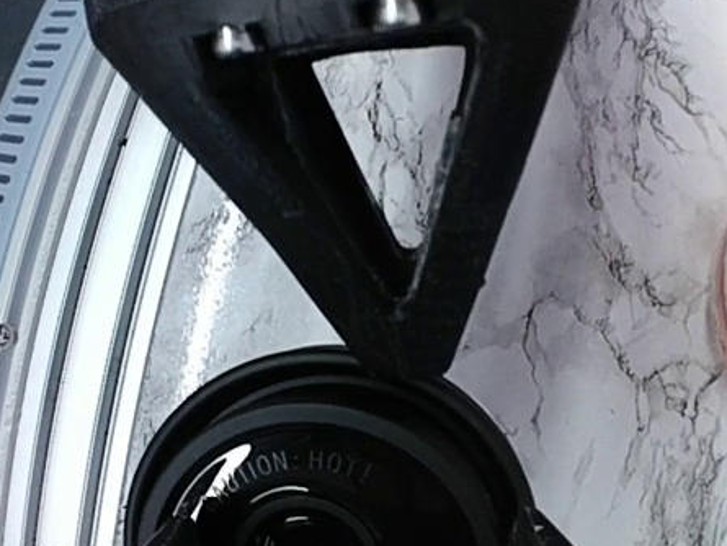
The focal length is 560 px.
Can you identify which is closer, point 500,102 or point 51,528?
point 500,102

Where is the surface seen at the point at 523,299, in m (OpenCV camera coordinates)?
(0.067, 0.011, 0.228)

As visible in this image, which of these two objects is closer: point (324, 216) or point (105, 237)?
point (324, 216)

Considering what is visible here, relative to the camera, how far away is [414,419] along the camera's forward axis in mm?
99

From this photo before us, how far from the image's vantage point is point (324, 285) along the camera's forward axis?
90 mm

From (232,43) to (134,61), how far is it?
0.044 feet

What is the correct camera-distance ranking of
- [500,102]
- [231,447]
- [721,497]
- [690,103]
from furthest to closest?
[690,103], [721,497], [231,447], [500,102]

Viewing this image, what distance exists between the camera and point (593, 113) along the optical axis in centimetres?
24.5

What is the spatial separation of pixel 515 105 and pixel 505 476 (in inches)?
2.66

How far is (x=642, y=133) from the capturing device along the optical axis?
243 mm

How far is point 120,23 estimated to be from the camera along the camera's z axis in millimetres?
62

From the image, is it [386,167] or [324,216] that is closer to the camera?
[324,216]

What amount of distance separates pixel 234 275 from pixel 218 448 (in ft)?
0.461

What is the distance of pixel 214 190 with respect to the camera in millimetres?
238

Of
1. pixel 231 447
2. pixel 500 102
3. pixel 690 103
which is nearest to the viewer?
pixel 500 102

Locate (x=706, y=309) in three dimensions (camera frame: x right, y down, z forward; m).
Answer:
(0.158, 0.018, 0.227)

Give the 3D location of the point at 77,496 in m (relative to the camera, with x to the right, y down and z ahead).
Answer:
(-0.126, 0.099, 0.214)

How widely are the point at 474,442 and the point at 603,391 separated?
146 millimetres

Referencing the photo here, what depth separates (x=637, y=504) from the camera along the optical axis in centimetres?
21.1

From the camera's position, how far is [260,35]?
63mm

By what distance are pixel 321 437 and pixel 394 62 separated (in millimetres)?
199

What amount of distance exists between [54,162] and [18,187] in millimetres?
23

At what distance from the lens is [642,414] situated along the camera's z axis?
8.62 inches
